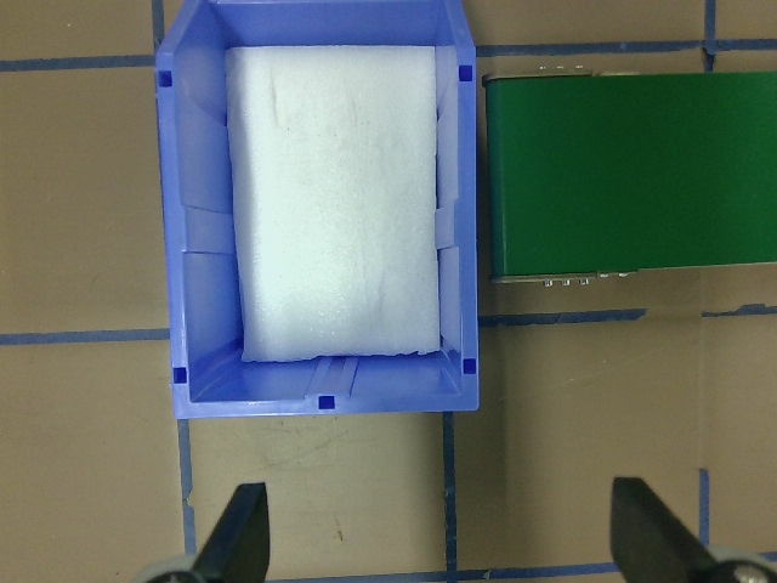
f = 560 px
The distance from the fingertips to the white foam at [333, 124] is 368 millimetres.
The axial distance from the jaws to the blue bin at [214, 385] is 241 millimetres.
To center on the blue bin at [214, 385], the arm must translate left.
